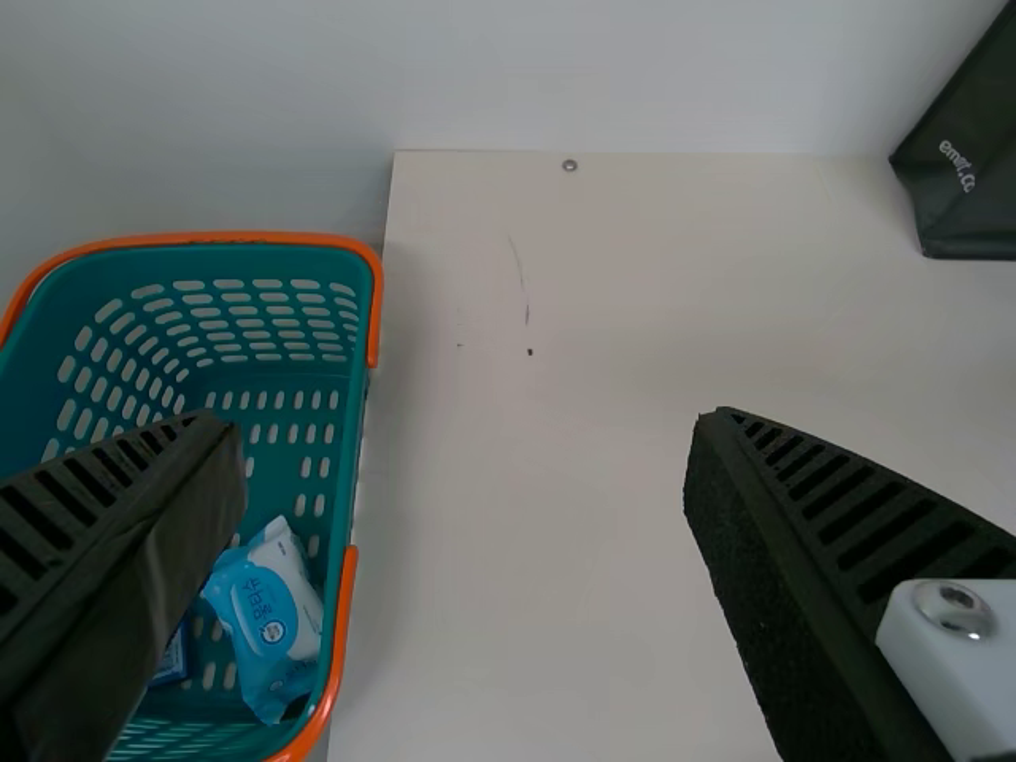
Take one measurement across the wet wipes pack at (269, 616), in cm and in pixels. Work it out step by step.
Real size ≈ 13.0 cm
Endpoints: (242, 547), (301, 694)
Size in the image = √((301 - 242)² + (694 - 547)²) = 158 px
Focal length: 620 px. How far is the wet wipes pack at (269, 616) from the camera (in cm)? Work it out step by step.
Distance from the camera = focal length × real size / size in the image = 620 × 13.0 / 158 = 51.0 cm
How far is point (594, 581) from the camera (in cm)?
42.4
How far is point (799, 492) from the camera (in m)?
0.091
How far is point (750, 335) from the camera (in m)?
0.512
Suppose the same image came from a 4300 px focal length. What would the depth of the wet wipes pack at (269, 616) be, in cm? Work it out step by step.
Distance from the camera = focal length × real size / size in the image = 4300 × 13.0 / 158 = 353.8 cm
